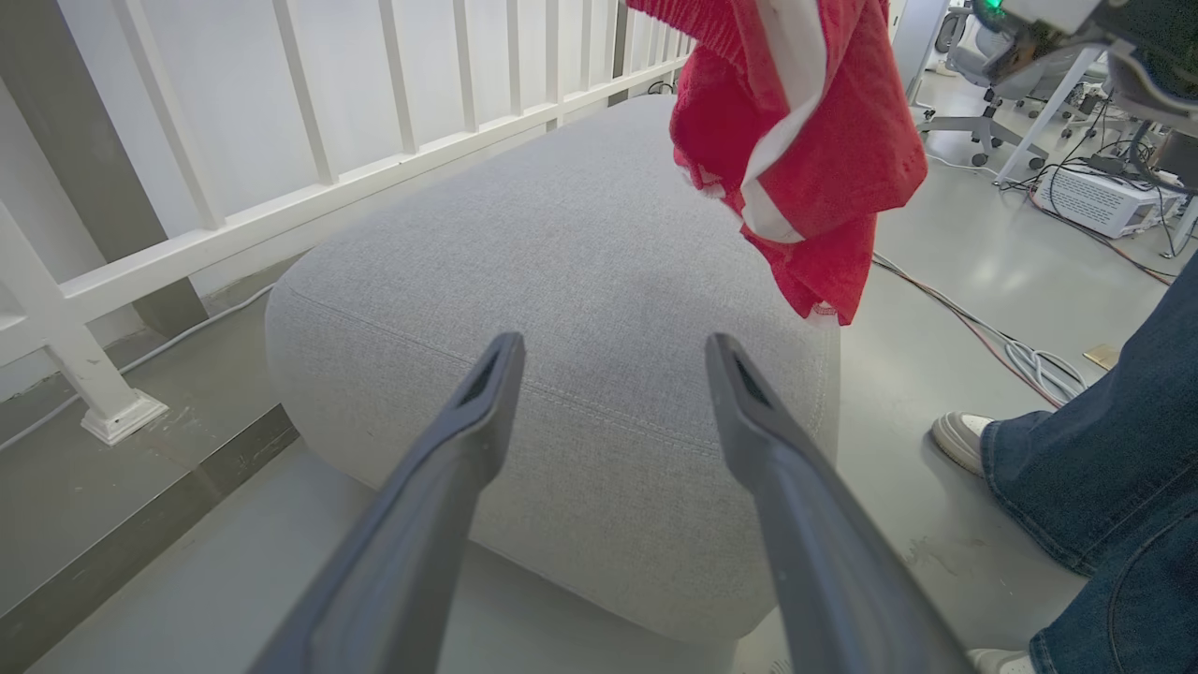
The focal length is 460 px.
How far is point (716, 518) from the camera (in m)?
0.313
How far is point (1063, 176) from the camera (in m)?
1.611
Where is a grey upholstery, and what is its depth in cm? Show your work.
Position in the image: (562, 235)
Opposite edges: (429, 188), (750, 630)
Span in the image = sqrt((750 - 429)^2 + (630 - 188)^2) = 546 px
Physical span ≈ 54.8 cm
Depth = focal length * physical span / span in the image = 460 * 54.8 / 546 = 46.2 cm
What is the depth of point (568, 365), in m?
0.347
